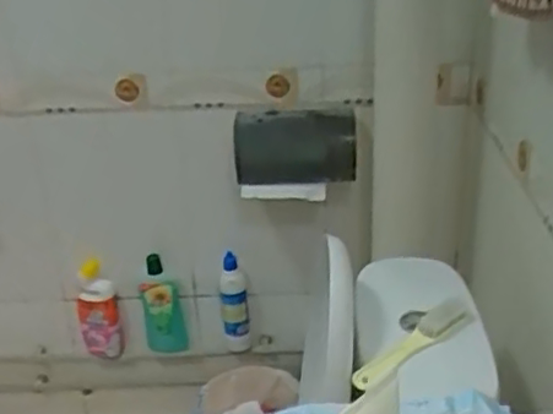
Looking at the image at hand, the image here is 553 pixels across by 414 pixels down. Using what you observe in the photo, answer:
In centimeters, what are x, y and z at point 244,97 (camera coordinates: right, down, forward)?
(-5.9, -20.3, 140.4)

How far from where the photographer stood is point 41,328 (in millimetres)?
1701

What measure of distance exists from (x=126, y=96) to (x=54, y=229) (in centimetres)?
34.7

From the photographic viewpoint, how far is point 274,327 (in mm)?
1737

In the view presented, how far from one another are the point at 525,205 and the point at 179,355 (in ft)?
2.911

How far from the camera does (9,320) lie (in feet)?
5.568

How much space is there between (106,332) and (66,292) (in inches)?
4.99

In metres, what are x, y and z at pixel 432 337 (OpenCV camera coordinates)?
(0.206, 0.172, 0.996)

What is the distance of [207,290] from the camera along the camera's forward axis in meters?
1.615

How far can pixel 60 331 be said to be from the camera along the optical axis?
169.8cm

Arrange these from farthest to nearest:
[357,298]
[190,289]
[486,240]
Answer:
1. [190,289]
2. [486,240]
3. [357,298]

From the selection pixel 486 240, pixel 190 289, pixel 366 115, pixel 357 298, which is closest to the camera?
pixel 357 298

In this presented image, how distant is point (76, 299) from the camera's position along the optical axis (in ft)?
5.415

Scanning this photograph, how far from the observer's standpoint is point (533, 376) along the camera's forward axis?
4.520ft

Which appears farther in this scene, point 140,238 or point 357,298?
point 140,238

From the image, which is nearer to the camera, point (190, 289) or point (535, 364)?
point (535, 364)

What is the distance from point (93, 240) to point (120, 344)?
0.253m

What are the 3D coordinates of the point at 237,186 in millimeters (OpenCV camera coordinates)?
(-74, -38, 1436)

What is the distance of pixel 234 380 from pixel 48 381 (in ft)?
1.472

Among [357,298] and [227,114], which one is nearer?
[357,298]

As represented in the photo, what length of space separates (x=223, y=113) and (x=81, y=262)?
19.05 inches

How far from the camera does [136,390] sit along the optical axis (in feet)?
5.741

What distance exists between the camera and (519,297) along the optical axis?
1.286m
